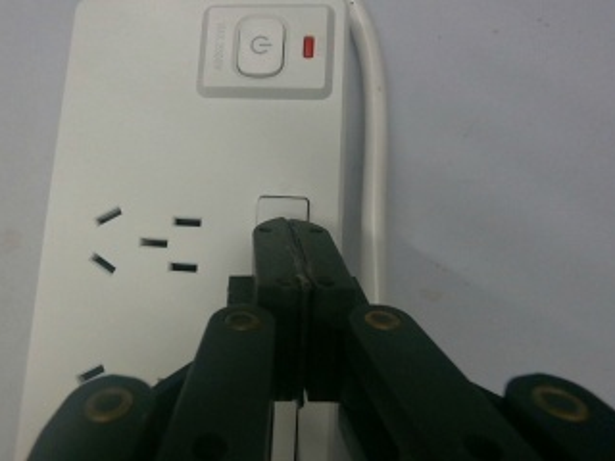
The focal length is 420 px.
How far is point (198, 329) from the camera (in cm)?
11.3
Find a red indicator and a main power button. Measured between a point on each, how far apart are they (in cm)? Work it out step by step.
Red indicator: at (308, 39), depth: about 11.9 cm
Main power button: at (262, 33), depth: about 12.0 cm
Difference across the image: about 1.3 cm
Depth difference = 12.0 - 11.9 = 0.1 cm
Straight-line distance = sqrt(difference across the image^2 + depth difference^2) = sqrt(1.3^2 + 0.1^2) = 1.3 cm
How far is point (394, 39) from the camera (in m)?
0.143
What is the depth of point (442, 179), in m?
0.135
